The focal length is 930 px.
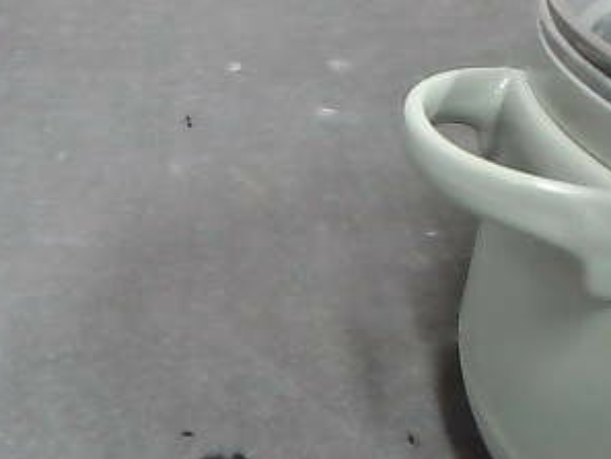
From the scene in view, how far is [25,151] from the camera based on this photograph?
0.472 metres

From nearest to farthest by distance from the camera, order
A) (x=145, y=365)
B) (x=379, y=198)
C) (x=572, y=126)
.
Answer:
(x=572, y=126)
(x=145, y=365)
(x=379, y=198)

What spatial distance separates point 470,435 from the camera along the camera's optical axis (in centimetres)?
30.7

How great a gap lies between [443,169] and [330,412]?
0.132 m

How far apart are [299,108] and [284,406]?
0.830ft

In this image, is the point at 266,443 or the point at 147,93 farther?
the point at 147,93

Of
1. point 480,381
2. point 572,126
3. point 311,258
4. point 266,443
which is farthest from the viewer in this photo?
point 311,258

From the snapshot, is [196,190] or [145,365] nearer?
[145,365]

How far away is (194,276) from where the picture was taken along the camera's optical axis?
38.0 centimetres

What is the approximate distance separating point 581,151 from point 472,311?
0.077 meters

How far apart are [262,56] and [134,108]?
109mm

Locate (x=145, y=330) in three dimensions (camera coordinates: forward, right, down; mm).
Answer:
(347, -60, 38)

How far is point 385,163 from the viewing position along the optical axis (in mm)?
477

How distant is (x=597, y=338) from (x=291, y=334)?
153 mm

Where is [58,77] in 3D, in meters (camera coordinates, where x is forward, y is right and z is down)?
(0.559, -0.148, -0.092)

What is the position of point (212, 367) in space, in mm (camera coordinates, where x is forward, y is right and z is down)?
(330, -33, 49)

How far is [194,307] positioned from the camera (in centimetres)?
36.1

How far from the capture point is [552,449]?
234 mm

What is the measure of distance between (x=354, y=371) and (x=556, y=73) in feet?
0.468

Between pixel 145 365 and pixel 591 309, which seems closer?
pixel 591 309

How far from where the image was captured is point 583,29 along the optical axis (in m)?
0.220

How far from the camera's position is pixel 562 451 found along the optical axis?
0.760 ft

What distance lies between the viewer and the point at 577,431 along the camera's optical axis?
0.740ft
